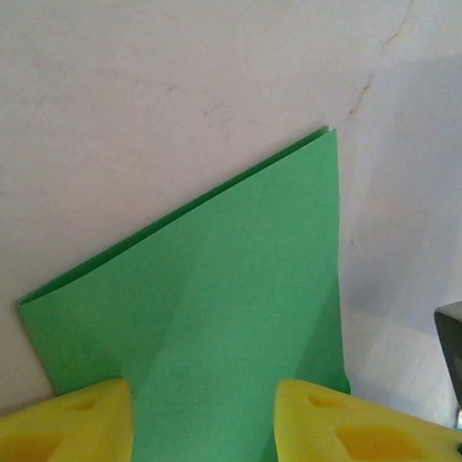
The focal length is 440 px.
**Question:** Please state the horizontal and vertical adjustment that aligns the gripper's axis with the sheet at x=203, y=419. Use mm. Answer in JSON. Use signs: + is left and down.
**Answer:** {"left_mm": -1, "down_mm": 21}

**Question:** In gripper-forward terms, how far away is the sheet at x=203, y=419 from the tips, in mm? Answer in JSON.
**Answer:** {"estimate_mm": 15}

